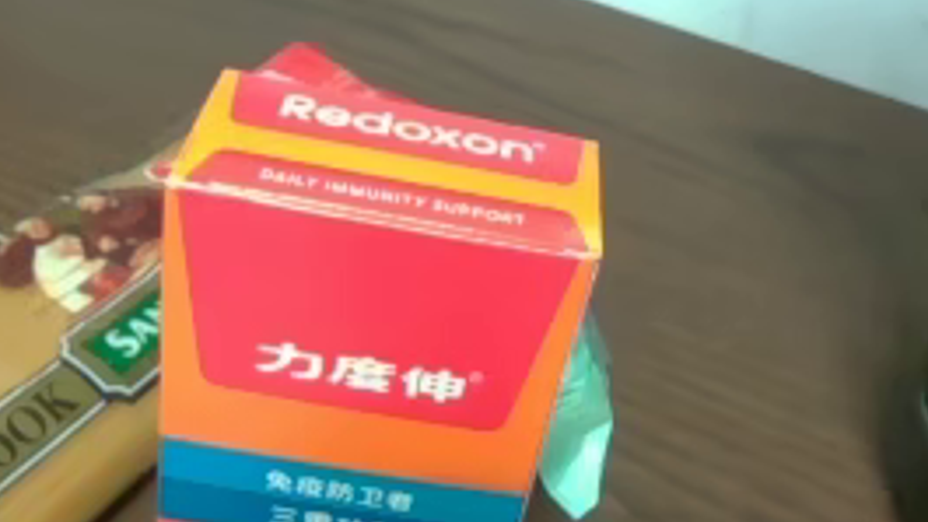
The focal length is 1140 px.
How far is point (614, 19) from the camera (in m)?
0.615
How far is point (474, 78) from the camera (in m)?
0.530
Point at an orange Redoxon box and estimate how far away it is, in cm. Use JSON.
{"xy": [376, 222], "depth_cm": 17.5}
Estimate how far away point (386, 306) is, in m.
0.184
